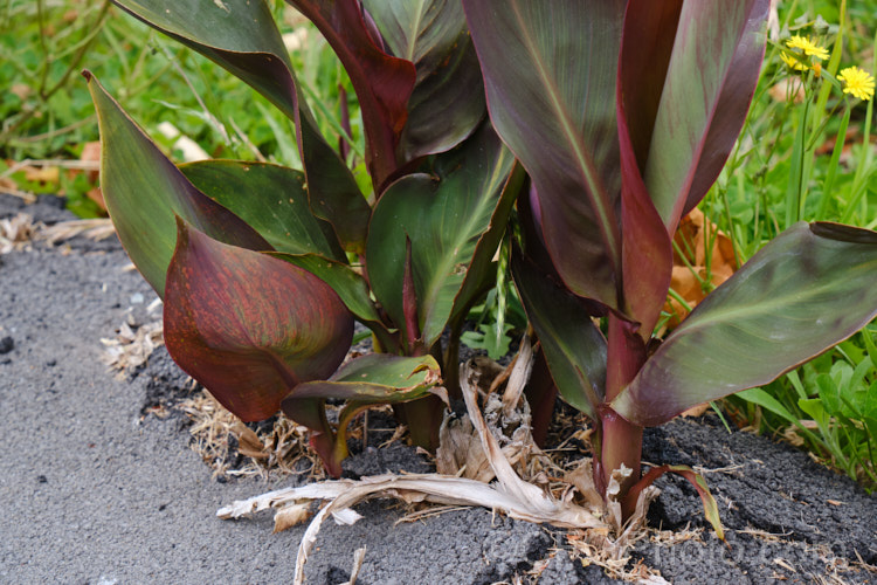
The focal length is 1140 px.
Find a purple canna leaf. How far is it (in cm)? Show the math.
Pixel: (249, 324)
Edges: (167, 270), (331, 373)
Apparent size = √((331 − 167)² + (373 − 270)²) = 194 px
True size ≈ 11.1 cm
Depth = focal length × true size / apparent size = 1140 × 11.1 / 194 = 65.2 cm
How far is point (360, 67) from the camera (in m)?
0.71
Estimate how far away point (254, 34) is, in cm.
73.1
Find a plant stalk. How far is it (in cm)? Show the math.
Pixel: (610, 421)
Edges: (617, 499), (625, 321)
Apparent size = √((625 − 617)² + (499 − 321)²) = 178 px
True size ≈ 10.8 cm
Depth = focal length × true size / apparent size = 1140 × 10.8 / 178 = 69.2 cm
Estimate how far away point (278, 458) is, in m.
0.82
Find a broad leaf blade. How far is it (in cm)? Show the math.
Pixel: (153, 194)
Edges: (85, 75), (251, 248)
Apparent size = √((251 − 85)² + (248 − 75)²) = 240 px
True size ≈ 14.6 cm
Depth = focal length × true size / apparent size = 1140 × 14.6 / 240 = 69.3 cm
